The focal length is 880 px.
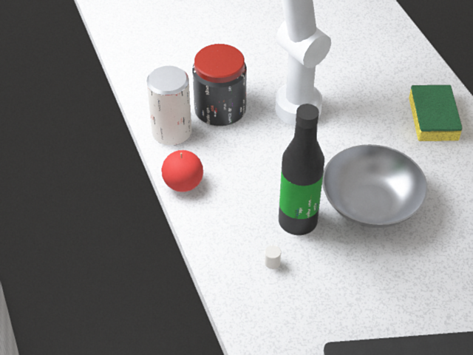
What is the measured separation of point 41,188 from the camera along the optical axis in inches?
102.12

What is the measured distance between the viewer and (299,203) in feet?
4.119

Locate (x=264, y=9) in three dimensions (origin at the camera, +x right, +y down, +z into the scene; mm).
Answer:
(52, -318, 1659)

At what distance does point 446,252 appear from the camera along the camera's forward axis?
50.90 inches

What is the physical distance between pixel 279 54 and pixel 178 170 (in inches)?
14.48

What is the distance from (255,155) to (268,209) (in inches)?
4.44

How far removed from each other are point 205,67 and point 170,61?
194 mm

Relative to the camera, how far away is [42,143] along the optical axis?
2.712 meters

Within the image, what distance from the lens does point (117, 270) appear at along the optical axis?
2.406 m

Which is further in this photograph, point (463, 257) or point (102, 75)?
point (102, 75)

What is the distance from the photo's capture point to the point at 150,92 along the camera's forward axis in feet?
4.439

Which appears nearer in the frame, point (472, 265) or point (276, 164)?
point (472, 265)

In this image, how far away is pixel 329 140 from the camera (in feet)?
4.719

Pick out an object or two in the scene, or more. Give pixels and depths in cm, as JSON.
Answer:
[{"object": "cylinder", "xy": [273, 257], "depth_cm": 125.3}, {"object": "jar", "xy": [219, 84], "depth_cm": 138.5}]

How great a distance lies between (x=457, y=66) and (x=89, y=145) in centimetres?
124.5

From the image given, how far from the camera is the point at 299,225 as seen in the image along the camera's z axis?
1.295 m

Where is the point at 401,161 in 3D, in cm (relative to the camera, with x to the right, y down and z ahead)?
(25.6, -2.5, 136.2)
